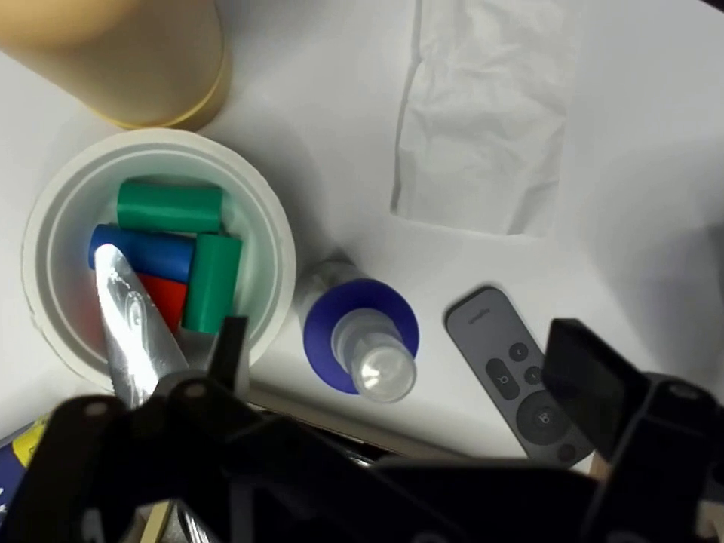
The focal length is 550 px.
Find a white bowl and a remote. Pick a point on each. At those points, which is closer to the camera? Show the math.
White bowl: at (44, 308), depth ≈ 31.4 cm
Remote: at (493, 339), depth ≈ 37.7 cm
Depths: 31.4 < 37.7
Closer to the camera: white bowl
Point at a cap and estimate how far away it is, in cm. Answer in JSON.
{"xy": [384, 373], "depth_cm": 18.8}
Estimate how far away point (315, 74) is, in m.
0.362
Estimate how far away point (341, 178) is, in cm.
36.8
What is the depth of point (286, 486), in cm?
8.2
